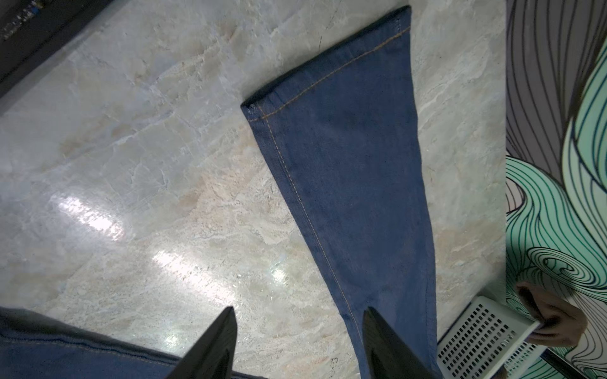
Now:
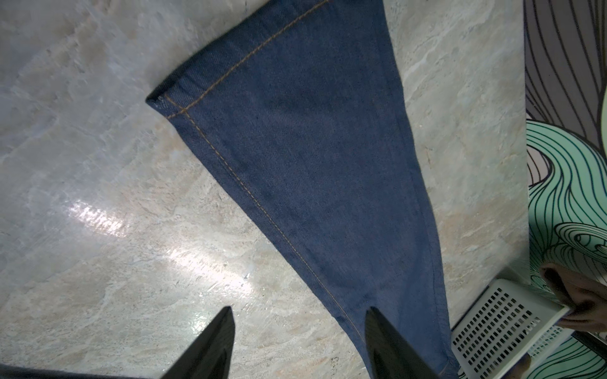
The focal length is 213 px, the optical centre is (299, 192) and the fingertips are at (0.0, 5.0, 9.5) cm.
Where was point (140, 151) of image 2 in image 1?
[223, 144]
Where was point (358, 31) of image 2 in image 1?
[391, 73]
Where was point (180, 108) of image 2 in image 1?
[263, 114]
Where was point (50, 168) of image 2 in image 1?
[156, 150]
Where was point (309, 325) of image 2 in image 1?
[319, 320]
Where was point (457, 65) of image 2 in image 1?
[457, 107]
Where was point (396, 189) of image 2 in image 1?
[404, 200]
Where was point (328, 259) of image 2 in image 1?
[344, 256]
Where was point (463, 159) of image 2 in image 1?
[457, 182]
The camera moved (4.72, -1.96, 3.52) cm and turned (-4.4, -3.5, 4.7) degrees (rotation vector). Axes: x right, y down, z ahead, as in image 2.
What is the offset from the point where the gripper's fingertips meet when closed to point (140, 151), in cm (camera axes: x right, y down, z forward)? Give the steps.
Match in image 1: (223, 144)
Lens distortion: small
With the camera's turn undone = (223, 144) rotated by (4.4, 3.5, -4.7) degrees = (232, 134)
Disparity in x = 232 - 140 = 92 px
Pixels from centre = 232 - 299 = -67 px
Depth = (focal length · move right - pixels from centre · move ahead) / disparity = (213 · 4.72 - (-67) · 3.52) / 92 = (1005.36 - (-235.84)) / 92 = 1241.2 / 92 = 13.5 cm
Right of the camera = (x - centre x) · depth / focal length = (140 - 299) · 13.5 / 213 = -10.1 cm
Down from the camera = (y - centre y) · depth / focal length = (151 - 192) · 13.5 / 213 = -2.6 cm
From the fingertips = (right, down, depth) - fingertips = (-10.1, -2.6, 13.5) - (0.0, 5.0, 9.5) = (-10.1, -7.6, 4.0) cm
Between the fingers? no
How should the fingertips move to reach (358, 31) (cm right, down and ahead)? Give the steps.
Match in image 1: (391, 73)
Lens distortion: small
With the camera's turn undone = (391, 73) rotated by (4.4, 3.5, -4.7) degrees = (400, 38)
Disparity in x = 400 - 358 = 42 px
Pixels from centre = 400 - 299 = 101 px
Depth = (focal length · move right - pixels from centre · move ahead) / disparity = (213 · 4.72 - 101 · 3.52) / 42 = (1005.36 - 355.52) / 42 = 649.84 / 42 = 15.5 cm
Right of the camera ≈ 4.3 cm
Down from the camera ≈ -11.0 cm
From the fingertips = (right, down, depth) - fingertips = (4.3, -11.0, 15.5) - (0.0, 5.0, 9.5) = (4.3, -16.0, 6.0) cm
Between the fingers? no
